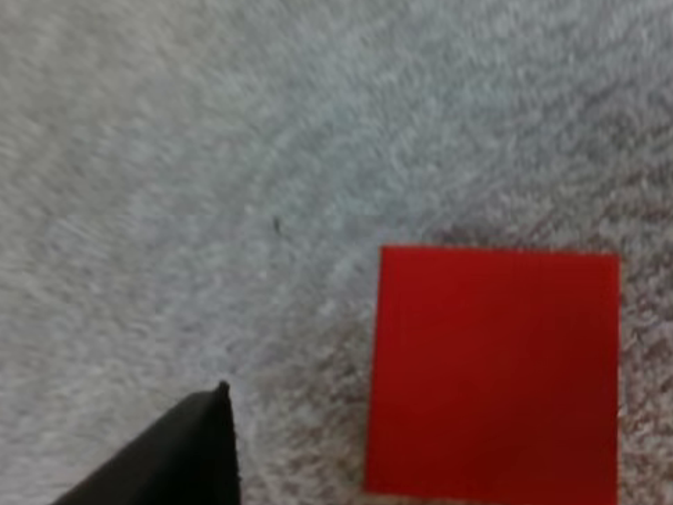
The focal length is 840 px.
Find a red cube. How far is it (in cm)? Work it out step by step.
Pixel: (494, 407)
Endpoints: (373, 371), (616, 383)
Size in pixels = sqrt((616 - 373)^2 + (383 - 371)^2) = 243 px
True size ≈ 3.8 cm
Depth = focal length * true size / size in pixels = 840 * 3.8 / 243 = 13.1 cm
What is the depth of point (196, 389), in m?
0.177
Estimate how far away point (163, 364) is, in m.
0.179
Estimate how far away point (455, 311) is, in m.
0.136
